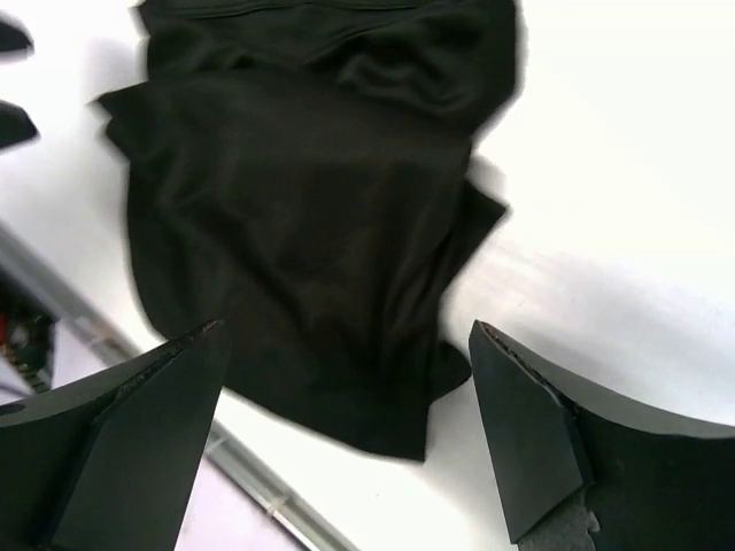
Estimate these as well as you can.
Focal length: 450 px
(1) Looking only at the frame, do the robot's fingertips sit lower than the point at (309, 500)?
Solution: no
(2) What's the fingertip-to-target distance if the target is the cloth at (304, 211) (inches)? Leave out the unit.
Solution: 3.5
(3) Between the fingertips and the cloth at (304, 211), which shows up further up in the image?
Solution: the cloth at (304, 211)
